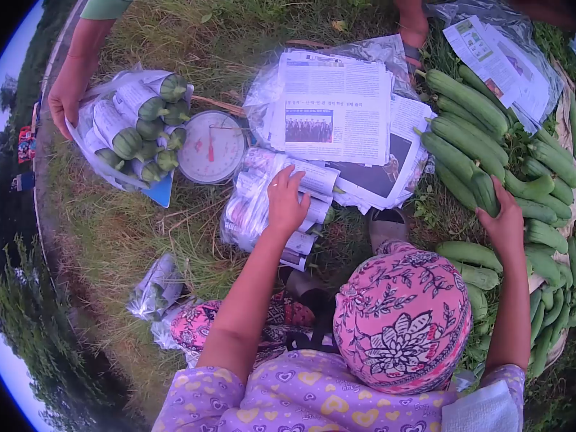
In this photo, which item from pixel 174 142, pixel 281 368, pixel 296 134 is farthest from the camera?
pixel 296 134

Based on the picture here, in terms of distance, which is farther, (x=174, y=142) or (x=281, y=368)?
(x=174, y=142)

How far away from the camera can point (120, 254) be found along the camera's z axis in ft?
2.768

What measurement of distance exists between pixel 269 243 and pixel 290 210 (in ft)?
0.256

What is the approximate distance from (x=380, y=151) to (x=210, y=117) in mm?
462

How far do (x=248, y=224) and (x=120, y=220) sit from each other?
87.3 centimetres

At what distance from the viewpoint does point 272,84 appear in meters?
0.500

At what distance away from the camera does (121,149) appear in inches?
11.76

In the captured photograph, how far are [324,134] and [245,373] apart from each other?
1.763 feet

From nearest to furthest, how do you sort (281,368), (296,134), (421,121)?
(281,368)
(421,121)
(296,134)

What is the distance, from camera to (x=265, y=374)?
0.737 ft

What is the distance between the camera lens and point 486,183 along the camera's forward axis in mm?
263

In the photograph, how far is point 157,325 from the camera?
0.728 metres

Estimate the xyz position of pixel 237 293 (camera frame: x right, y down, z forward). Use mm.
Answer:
(-86, 129, 347)

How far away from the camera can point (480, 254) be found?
420mm

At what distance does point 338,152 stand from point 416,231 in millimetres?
304

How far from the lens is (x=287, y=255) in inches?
23.12

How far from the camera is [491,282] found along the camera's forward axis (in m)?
0.377

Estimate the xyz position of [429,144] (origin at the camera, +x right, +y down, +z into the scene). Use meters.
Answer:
(0.316, -0.164, 0.407)

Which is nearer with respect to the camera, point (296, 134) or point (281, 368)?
point (281, 368)

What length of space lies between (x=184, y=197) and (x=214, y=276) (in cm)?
28.0

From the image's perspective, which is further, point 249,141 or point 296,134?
point 249,141

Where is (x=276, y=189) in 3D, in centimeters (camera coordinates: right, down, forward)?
(-2.3, -5.5, 45.7)
